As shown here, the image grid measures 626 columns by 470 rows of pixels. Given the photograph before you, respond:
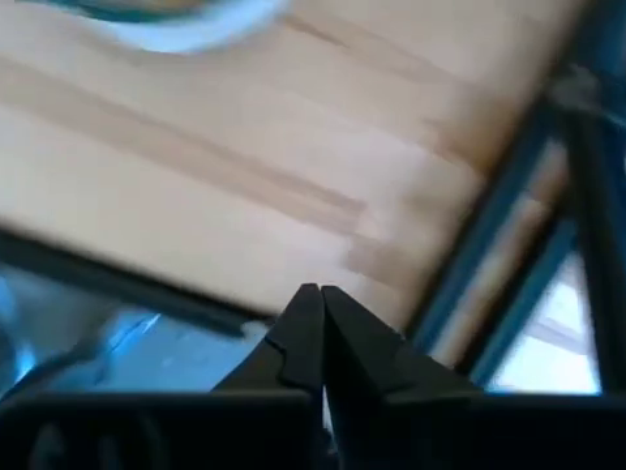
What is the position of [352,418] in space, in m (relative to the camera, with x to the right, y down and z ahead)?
(0.007, 0.033, 0.076)

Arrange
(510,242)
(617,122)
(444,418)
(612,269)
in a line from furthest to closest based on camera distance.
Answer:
1. (510,242)
2. (617,122)
3. (612,269)
4. (444,418)

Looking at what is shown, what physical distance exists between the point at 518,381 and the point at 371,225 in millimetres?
173

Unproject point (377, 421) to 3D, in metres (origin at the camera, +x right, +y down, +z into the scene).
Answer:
(0.009, 0.027, 0.063)

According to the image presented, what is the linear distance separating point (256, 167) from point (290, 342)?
20.7 centimetres

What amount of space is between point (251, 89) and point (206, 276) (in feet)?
0.416

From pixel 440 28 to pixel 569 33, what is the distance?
0.269ft

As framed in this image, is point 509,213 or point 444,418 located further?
point 509,213

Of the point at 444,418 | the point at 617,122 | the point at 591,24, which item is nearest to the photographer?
the point at 444,418

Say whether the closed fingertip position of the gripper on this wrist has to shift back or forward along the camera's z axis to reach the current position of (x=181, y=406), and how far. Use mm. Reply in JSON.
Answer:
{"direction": "back", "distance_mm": 76}

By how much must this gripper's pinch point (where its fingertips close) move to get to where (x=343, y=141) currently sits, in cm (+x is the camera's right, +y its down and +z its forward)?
(1.6, -7.7, 16.1)

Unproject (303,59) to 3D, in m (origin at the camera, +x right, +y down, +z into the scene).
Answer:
(-0.006, -0.104, 0.251)

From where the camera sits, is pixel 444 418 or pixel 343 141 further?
pixel 343 141

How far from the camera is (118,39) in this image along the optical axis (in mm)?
233

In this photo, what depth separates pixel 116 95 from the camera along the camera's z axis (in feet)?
0.794

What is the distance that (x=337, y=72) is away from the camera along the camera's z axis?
25.6cm

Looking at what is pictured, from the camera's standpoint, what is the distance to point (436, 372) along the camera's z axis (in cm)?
6.5

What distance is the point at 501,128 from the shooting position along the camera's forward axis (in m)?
0.282

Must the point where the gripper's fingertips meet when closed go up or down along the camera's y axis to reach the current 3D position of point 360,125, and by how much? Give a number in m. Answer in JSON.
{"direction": "up", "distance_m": 0.087}

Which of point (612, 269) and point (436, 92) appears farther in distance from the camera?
point (436, 92)

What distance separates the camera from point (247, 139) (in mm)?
261

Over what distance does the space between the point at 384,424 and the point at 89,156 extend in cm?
25.2

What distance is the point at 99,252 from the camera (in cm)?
27.2

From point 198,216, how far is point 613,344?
8.82 inches

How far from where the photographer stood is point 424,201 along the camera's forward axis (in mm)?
291

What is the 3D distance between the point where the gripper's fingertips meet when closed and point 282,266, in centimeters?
18.6

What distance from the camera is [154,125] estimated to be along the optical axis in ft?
0.823
